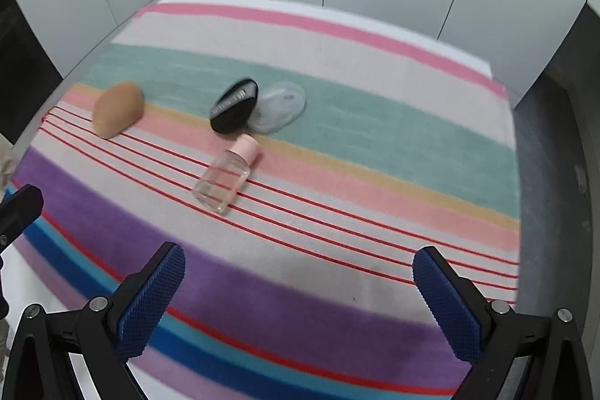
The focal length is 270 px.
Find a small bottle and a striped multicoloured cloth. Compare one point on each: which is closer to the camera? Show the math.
Small bottle: pixel (228, 173), depth ≈ 20.1 cm
Striped multicoloured cloth: pixel (297, 343), depth ≈ 15.7 cm
Depths: 15.7 < 20.1
Closer to the camera: striped multicoloured cloth
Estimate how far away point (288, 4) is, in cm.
34.4
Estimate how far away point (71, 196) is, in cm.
20.2
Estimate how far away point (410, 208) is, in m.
0.205
